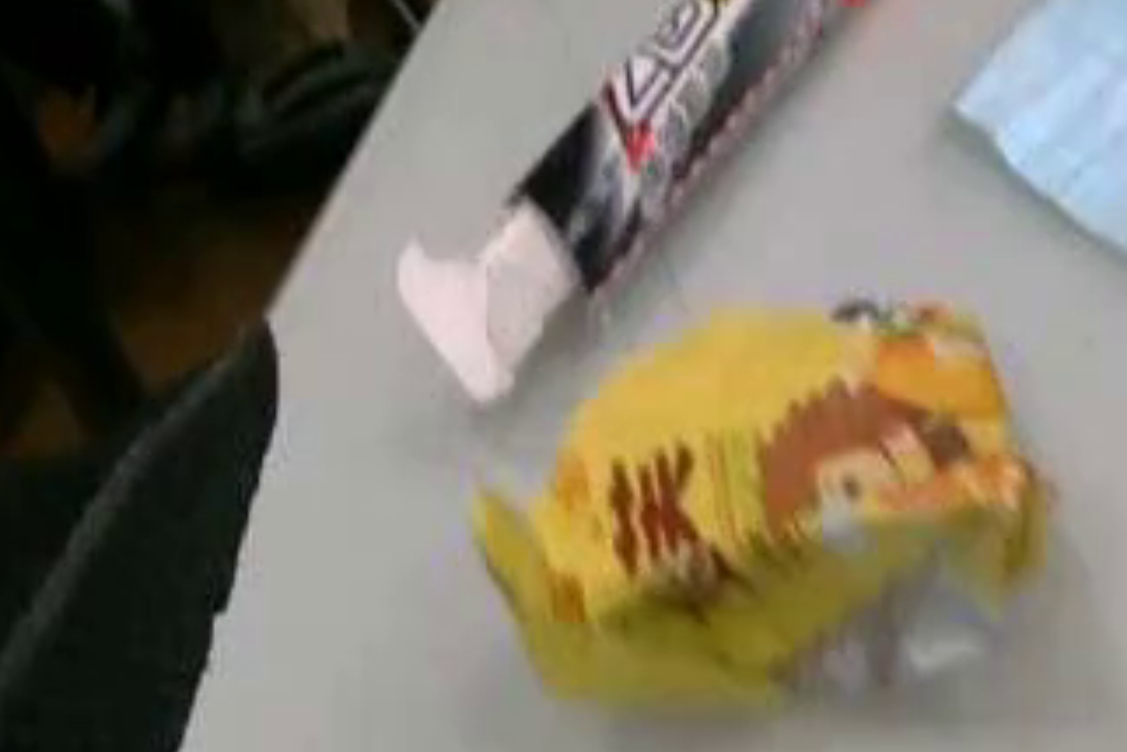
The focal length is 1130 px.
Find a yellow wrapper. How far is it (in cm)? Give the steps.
Position in the image: (775, 466)
Opposite edges: (512, 604), (1005, 402)
Apparent span = sqrt((1005 - 512)**2 + (604 - 402)**2) = 533 px
Real span ~ 9.6 cm
Depth = focal length * real span / apparent span = 1130 * 9.6 / 533 = 20.4 cm
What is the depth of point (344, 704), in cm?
24.7
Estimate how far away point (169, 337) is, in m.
1.955
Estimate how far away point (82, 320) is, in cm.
113.4
